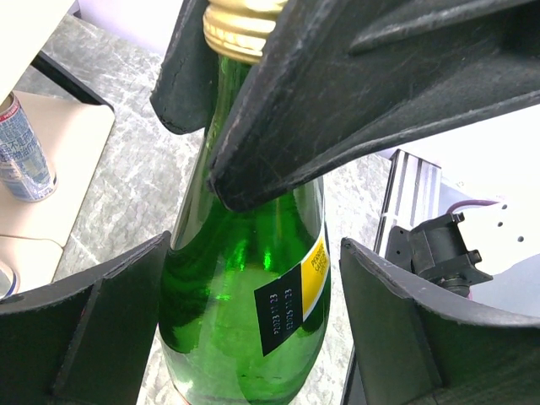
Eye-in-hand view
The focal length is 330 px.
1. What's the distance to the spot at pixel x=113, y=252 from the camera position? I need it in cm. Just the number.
41.1
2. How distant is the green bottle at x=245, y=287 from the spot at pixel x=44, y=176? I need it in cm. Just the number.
39.8
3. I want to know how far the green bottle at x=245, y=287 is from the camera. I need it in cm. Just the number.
8.7
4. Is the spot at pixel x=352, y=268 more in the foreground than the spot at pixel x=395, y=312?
no
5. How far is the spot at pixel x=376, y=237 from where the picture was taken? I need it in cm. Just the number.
52.8
